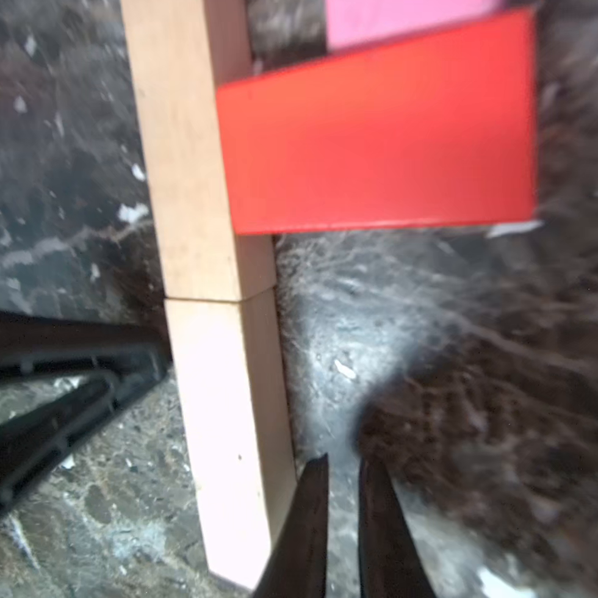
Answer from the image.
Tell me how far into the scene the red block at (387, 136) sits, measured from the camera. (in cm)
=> 7.2 cm
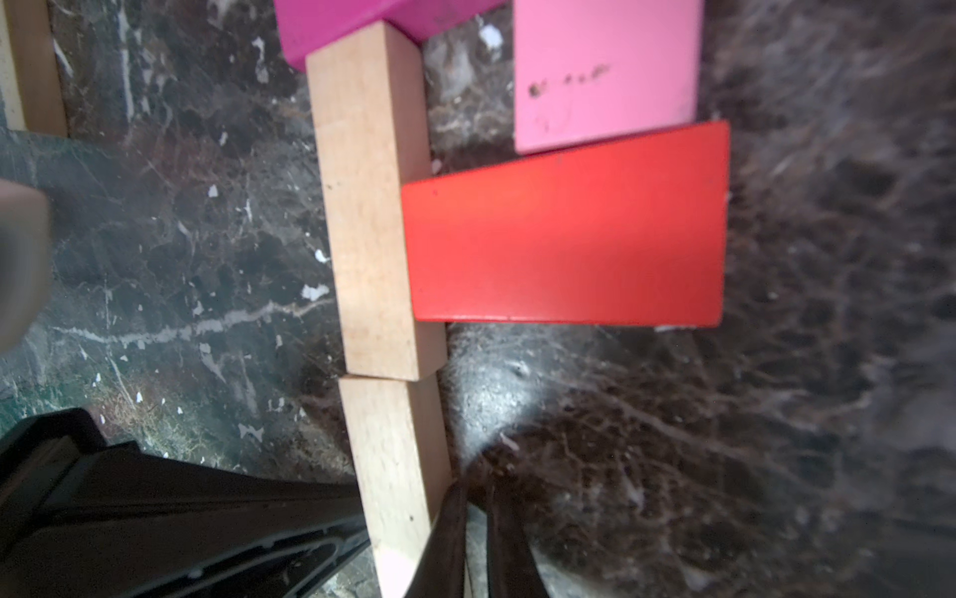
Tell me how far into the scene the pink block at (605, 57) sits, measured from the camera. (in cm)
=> 5.4 cm
